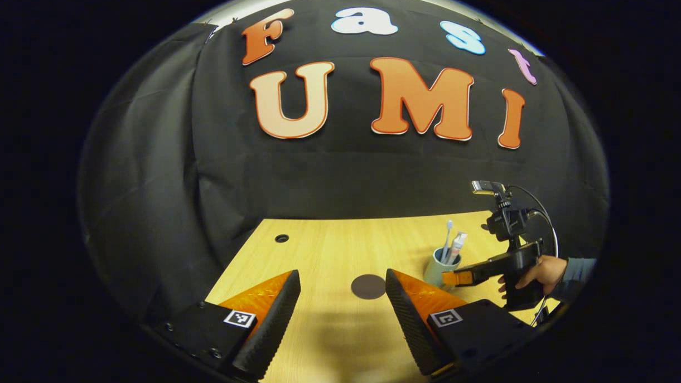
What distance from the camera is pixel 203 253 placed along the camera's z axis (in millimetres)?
495

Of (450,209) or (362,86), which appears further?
(450,209)

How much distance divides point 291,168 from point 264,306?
0.601 metres

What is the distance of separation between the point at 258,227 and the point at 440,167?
80.0 centimetres

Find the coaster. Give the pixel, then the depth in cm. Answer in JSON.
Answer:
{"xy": [368, 286], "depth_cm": 41.6}

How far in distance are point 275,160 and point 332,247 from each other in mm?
414

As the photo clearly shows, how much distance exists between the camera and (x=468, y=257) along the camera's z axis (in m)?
0.462

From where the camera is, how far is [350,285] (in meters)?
0.424

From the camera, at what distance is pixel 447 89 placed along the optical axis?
43.5cm

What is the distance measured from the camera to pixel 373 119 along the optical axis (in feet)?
1.776

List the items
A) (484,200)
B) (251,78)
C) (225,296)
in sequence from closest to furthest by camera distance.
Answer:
(225,296) < (251,78) < (484,200)

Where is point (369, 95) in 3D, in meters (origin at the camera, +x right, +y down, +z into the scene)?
(0.093, -0.357, 0.501)

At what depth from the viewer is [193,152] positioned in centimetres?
49.9

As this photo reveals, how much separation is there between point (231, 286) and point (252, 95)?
0.720m

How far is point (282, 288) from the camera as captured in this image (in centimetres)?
10.5

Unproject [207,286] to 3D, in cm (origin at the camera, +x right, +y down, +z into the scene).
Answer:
(-52.7, 41.4, 45.4)

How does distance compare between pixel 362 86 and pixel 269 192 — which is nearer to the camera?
pixel 362 86

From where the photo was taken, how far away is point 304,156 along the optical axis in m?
0.615
